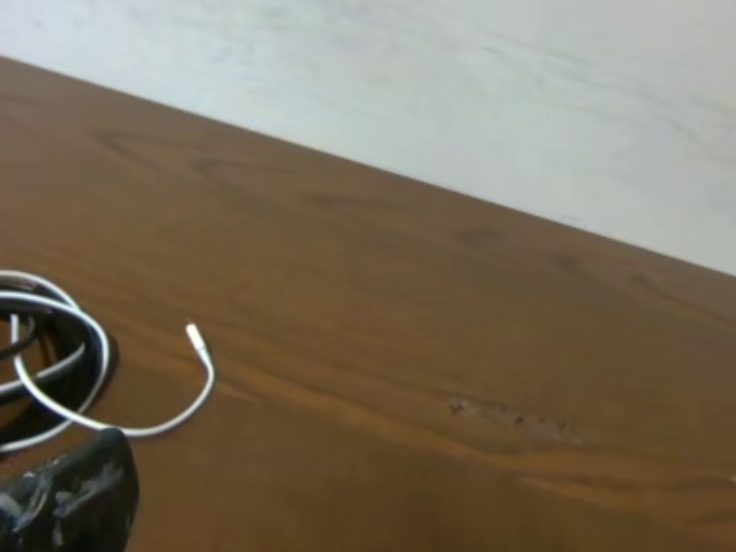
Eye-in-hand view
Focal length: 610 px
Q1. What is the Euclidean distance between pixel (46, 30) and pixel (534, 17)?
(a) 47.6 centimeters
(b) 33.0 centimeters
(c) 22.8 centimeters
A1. (a)

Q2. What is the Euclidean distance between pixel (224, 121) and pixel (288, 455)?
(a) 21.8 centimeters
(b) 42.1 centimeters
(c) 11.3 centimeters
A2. (b)

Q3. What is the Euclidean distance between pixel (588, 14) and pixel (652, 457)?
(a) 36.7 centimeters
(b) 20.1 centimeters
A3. (a)

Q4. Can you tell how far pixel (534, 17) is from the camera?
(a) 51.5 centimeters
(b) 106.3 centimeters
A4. (a)

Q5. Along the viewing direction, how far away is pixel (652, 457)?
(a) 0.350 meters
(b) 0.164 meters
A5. (a)

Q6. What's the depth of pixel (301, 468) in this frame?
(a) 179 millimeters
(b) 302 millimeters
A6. (b)

